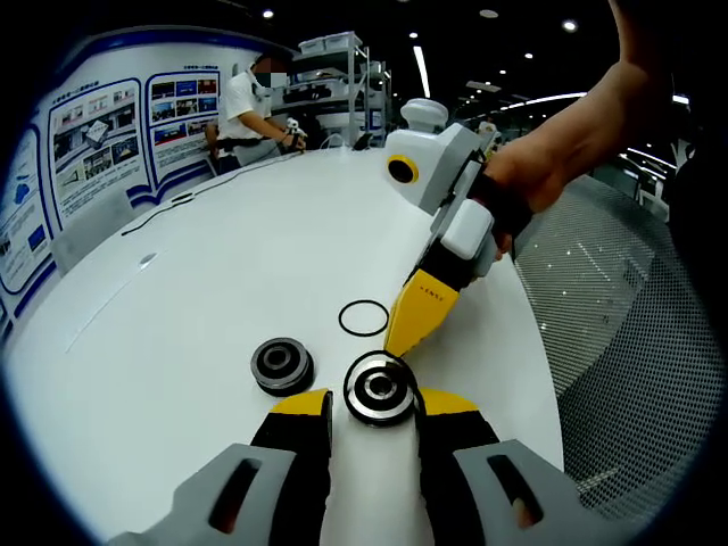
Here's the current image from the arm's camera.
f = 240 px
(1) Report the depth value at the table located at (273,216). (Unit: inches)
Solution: The depth is 16.4 in.
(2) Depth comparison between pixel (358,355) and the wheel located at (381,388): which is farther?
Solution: pixel (358,355)
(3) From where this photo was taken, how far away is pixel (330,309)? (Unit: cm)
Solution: Close to 21.5 cm.
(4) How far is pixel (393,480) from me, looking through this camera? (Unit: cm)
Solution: The depth is 9.9 cm.
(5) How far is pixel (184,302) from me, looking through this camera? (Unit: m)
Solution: It's 0.220 m away.
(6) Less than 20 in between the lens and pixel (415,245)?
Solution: yep
